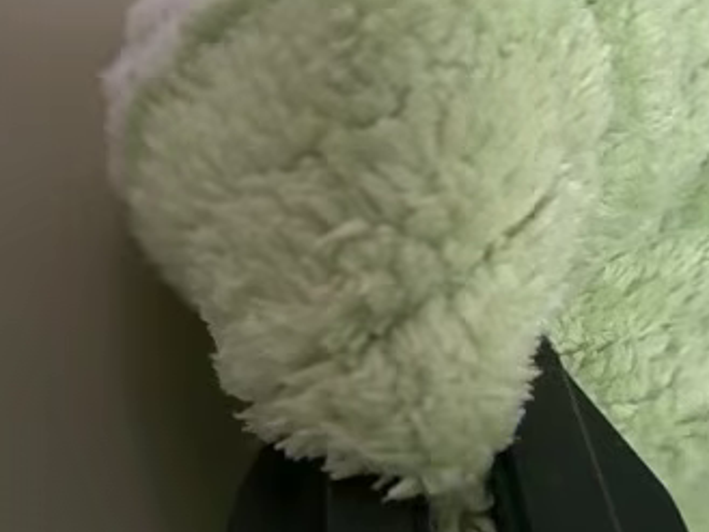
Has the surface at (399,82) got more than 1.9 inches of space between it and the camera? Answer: Yes.
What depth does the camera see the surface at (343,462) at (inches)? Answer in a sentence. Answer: In camera coordinates, the surface at (343,462) has a depth of 2.4 inches.
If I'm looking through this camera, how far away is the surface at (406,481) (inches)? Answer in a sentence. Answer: The photo places the surface at (406,481) at a depth of 2.4 inches.
